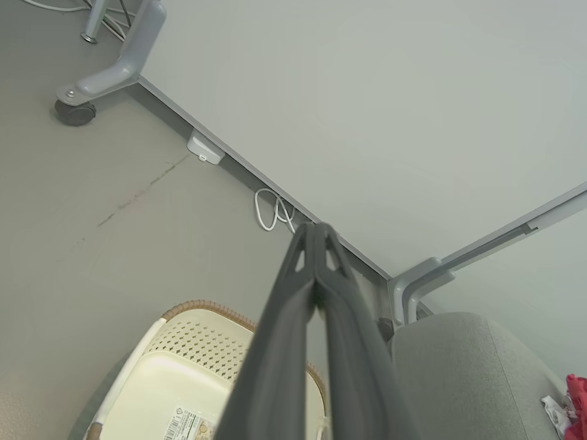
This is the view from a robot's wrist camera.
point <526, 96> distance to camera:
0.566 meters
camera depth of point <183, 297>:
0.580 meters
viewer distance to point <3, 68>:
0.593 meters
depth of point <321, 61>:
0.615 meters
